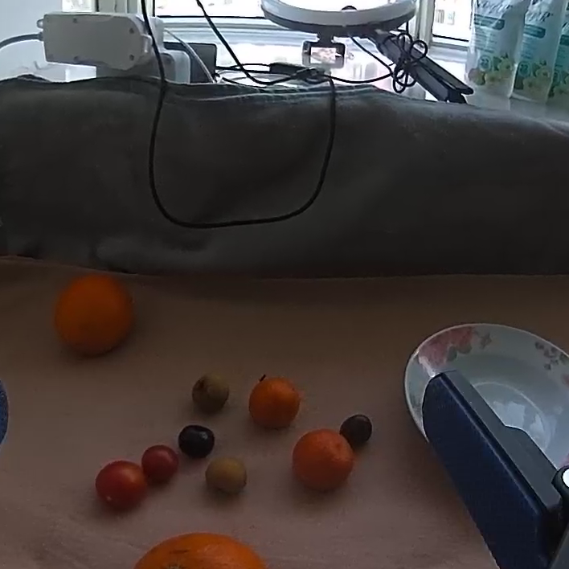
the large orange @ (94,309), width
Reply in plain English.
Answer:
The breadth of the large orange @ (94,309) is about 6.6 centimetres.
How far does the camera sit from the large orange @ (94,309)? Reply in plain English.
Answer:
From the look of it, the large orange @ (94,309) is 39.2 centimetres from the camera.
